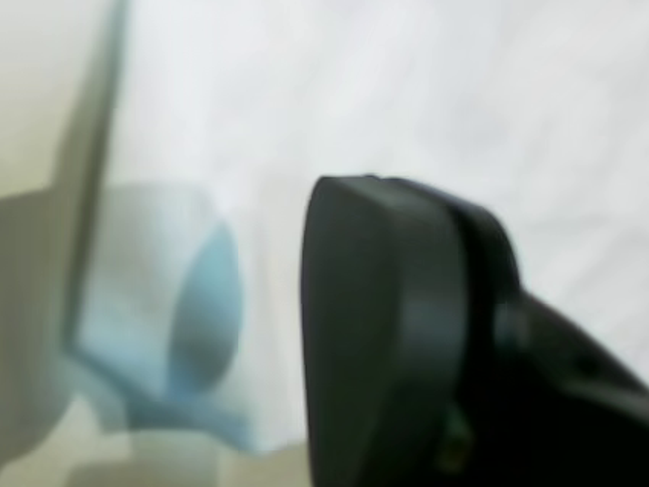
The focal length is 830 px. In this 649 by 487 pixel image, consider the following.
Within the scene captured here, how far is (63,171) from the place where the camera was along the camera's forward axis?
13.0cm

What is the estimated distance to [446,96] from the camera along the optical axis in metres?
0.194

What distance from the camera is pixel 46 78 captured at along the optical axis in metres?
0.124

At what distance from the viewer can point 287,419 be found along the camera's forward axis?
0.179 metres

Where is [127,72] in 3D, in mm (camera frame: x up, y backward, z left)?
(28, -134, 33)

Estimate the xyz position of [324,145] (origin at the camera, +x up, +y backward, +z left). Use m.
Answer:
(0.019, -0.170, 0.001)

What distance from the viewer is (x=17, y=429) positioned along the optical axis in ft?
0.440

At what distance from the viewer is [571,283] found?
247 mm

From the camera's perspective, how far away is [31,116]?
123mm

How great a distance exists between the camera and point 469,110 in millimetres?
200

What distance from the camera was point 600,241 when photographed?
0.253 meters
